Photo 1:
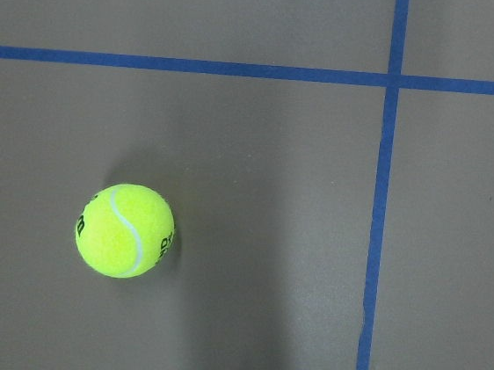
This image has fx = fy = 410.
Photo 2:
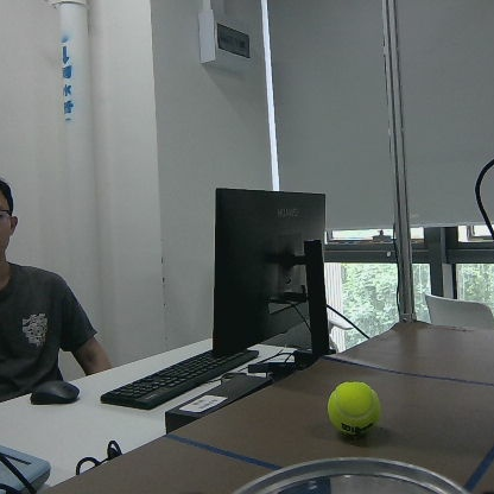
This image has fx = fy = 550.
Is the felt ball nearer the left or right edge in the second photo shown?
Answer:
right
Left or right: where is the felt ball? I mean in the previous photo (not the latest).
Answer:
left
